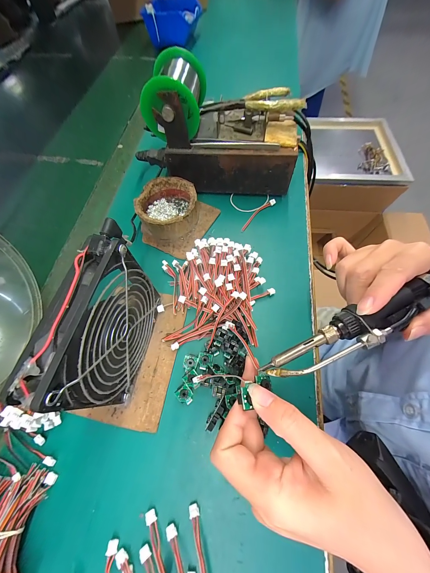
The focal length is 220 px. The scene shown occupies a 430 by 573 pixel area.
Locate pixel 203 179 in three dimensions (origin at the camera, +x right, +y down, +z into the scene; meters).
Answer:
(-0.017, -0.160, 0.328)

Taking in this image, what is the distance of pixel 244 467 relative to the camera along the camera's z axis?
125mm

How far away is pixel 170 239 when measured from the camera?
1.009ft

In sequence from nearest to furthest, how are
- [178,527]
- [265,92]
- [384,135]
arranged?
1. [178,527]
2. [265,92]
3. [384,135]

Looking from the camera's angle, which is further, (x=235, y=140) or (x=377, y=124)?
(x=377, y=124)

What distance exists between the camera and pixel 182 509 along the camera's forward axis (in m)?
0.19

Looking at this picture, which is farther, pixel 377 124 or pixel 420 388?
pixel 377 124

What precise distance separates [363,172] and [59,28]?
120.2 cm

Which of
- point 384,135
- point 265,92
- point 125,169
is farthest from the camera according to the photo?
point 384,135

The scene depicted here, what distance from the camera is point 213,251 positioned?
279mm

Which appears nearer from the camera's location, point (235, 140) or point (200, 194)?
point (235, 140)

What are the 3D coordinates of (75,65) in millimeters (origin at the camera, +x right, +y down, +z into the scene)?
(-447, -707, 696)

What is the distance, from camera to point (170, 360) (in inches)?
9.48

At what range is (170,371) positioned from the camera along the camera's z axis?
23.6cm

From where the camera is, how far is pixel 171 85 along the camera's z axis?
23.7 centimetres

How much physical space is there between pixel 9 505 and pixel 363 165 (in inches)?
50.76

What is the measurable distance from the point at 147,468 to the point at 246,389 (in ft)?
0.46

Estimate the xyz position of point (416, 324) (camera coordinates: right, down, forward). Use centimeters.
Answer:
(14.1, 2.6, 15.2)

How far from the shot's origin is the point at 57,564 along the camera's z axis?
0.18m

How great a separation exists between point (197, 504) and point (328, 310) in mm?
373

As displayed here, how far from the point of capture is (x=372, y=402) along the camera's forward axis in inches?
8.68

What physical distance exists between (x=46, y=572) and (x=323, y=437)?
251mm

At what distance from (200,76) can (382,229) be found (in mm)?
1124
